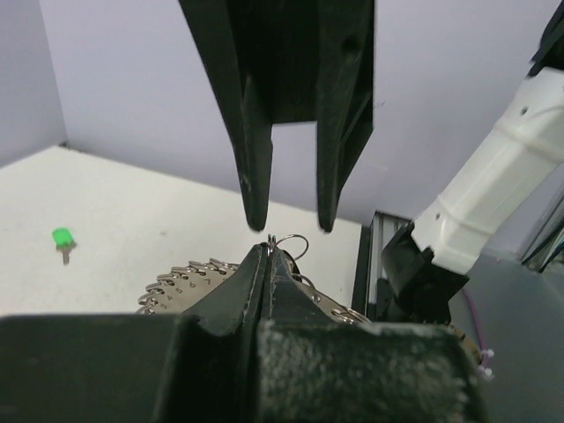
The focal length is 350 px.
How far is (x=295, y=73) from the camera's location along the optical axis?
0.184m

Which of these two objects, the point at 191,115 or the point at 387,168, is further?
the point at 191,115

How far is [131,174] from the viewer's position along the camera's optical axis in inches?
28.14

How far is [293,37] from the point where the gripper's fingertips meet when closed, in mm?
106

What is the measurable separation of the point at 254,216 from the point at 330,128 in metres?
0.054

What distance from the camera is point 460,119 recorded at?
58.2cm

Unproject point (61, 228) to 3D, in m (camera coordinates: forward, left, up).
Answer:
(0.536, 0.342, -0.021)

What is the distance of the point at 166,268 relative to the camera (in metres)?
0.503

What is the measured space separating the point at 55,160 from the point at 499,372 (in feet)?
2.812

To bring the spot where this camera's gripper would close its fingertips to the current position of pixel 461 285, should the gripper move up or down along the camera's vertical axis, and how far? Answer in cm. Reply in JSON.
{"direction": "down", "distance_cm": 5.7}

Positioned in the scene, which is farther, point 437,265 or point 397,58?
point 397,58

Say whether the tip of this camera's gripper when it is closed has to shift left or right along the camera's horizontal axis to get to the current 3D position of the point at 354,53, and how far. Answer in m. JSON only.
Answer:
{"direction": "right", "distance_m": 0.036}

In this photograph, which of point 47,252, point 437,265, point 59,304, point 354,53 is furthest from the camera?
point 47,252

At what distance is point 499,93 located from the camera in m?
0.547

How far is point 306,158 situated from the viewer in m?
0.694

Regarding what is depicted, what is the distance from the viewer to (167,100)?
0.707 meters

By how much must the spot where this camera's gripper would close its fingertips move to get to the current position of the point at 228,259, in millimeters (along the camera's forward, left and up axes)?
(388, 75, -51)

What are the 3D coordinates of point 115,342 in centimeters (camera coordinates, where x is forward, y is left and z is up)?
(3.2, 1.5, -1.2)

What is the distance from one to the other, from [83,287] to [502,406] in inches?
21.06

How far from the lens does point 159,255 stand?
1.721 feet

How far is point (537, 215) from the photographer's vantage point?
2.011ft

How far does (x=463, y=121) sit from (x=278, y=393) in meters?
0.658

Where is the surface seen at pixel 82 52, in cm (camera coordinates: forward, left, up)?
(70.3, 40.6, 33.5)

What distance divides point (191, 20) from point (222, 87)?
3.0cm

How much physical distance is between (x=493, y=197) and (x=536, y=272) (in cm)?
41.8

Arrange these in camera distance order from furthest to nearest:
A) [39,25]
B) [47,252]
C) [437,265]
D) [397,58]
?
1. [39,25]
2. [397,58]
3. [47,252]
4. [437,265]

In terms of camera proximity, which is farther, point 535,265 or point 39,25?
point 39,25
